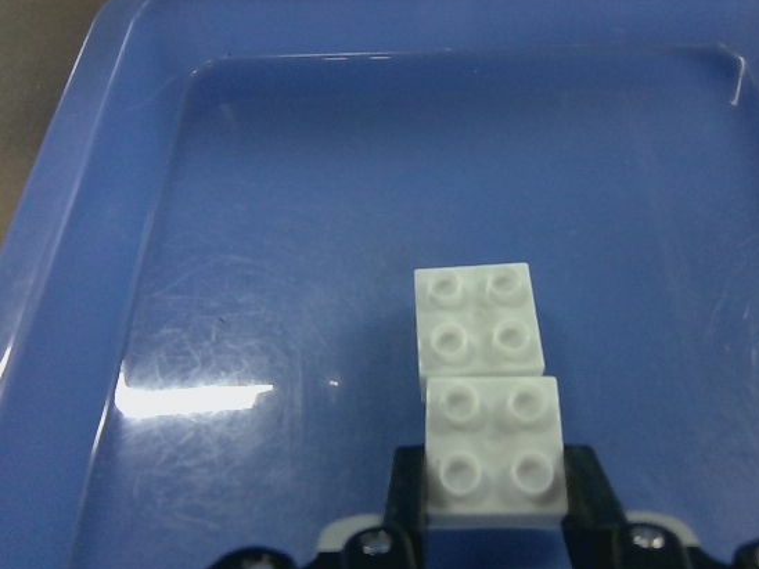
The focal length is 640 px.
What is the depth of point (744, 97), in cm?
24.3
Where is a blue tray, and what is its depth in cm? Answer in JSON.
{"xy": [284, 133], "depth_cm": 23.5}
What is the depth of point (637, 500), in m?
0.17
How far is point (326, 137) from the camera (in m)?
0.23
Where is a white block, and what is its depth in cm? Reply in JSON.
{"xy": [493, 440], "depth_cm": 14.8}
